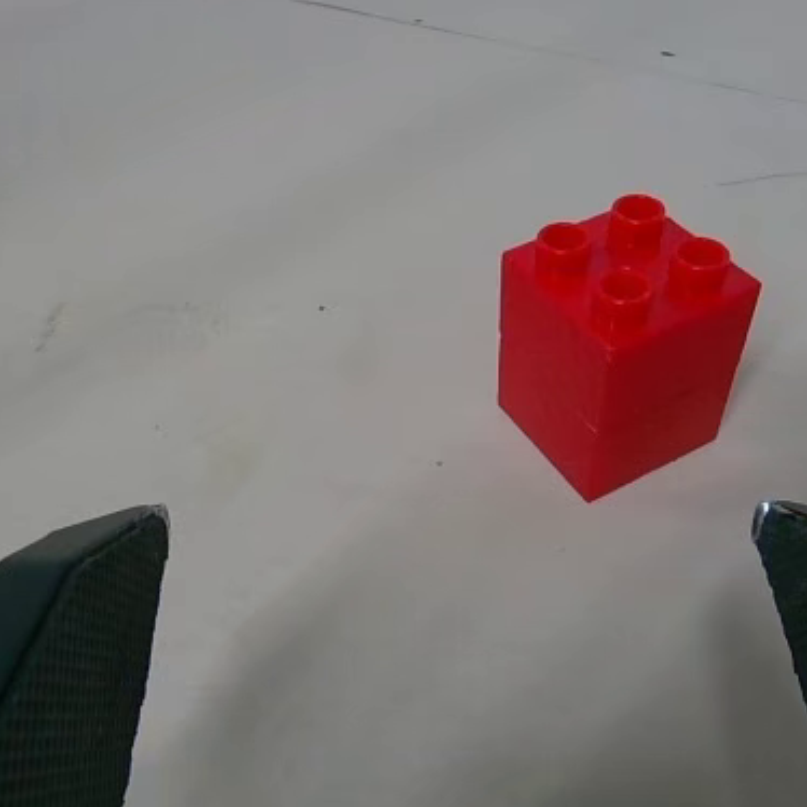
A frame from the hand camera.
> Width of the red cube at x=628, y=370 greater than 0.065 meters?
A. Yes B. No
B. No
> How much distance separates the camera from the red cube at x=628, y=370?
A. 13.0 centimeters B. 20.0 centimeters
A. 13.0 centimeters
